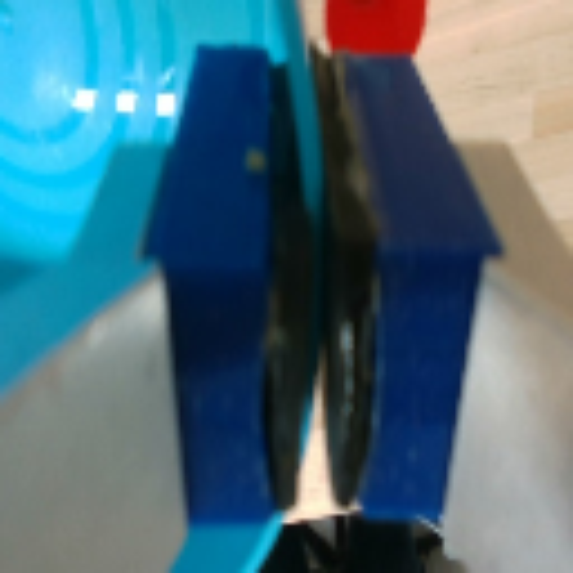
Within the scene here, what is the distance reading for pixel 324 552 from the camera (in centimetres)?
108.1

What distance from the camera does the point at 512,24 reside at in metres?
0.46

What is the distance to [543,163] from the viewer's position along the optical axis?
511 millimetres

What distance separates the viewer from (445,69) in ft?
1.55

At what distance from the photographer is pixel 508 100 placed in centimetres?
48.6

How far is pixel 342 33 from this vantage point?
40.9 cm

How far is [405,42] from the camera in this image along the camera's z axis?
430 mm

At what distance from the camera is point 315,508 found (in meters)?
0.59

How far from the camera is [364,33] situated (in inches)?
16.58
